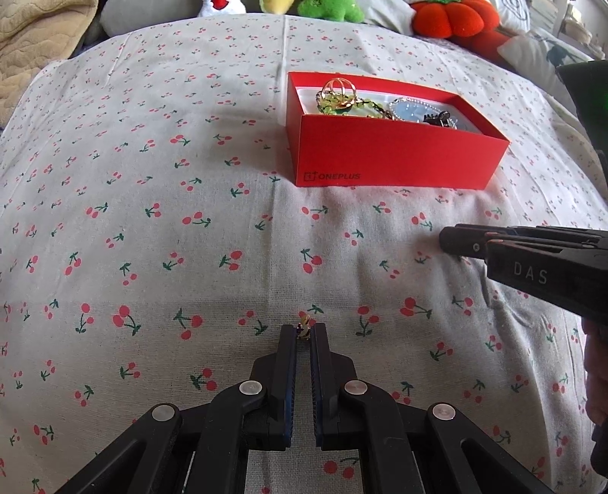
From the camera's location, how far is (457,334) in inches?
5.26

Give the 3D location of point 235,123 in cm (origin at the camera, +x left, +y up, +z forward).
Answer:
(6.1, 12.0, 22.7)

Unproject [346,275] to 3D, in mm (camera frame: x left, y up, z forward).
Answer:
(-24, -11, 155)

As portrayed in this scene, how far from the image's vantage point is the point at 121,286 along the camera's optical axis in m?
0.134

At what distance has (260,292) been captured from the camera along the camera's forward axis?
0.141 meters

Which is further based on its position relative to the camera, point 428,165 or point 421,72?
point 421,72

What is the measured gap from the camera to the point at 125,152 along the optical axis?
195 millimetres

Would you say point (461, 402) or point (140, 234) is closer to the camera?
point (461, 402)

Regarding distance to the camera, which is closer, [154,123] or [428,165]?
[428,165]

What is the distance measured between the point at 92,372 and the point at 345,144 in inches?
8.00

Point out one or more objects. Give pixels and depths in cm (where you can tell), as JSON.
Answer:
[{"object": "bedsheet", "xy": [151, 189], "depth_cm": 17.4}, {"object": "tiny gold earring", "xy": [304, 322]}]

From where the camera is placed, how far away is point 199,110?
9.28 inches

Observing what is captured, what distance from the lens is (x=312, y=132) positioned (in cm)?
16.3

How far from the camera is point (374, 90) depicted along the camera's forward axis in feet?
0.732

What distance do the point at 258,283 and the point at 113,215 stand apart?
11.7cm

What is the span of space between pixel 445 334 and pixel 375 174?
0.123 meters

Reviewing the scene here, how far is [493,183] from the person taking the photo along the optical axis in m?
0.221

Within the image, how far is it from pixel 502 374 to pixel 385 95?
0.245 metres
